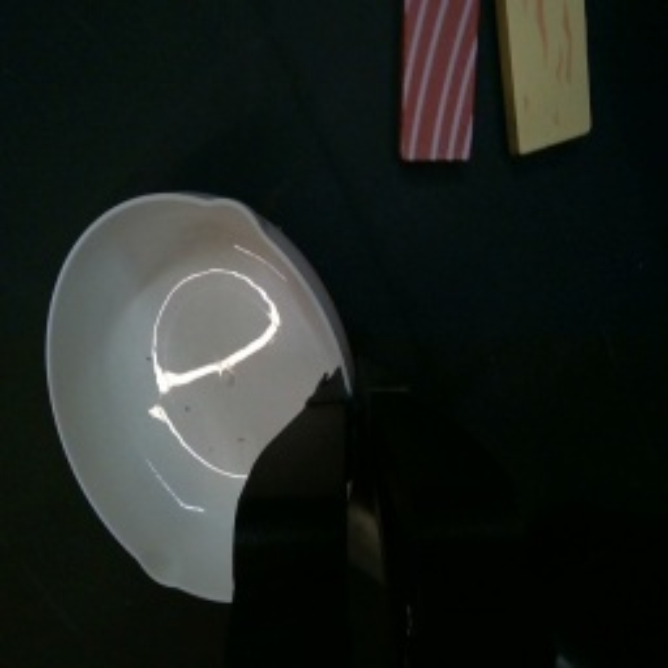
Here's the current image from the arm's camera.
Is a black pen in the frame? No
Depth to the pan at column 183, row 392, please. Report lengths in cm. Round it. Say it as you would aloud. Sixteen centimetres
More than 30 centimetres between the camera and point column 63, row 22? No
Give the pixel coordinates of a red striped strip. column 439, row 79
Can you see a yellow strip? Yes
Estimate the camera's range to point column 512, row 95. Report lengths in cm. Round it. Say it as you would aloud. Fourteen centimetres
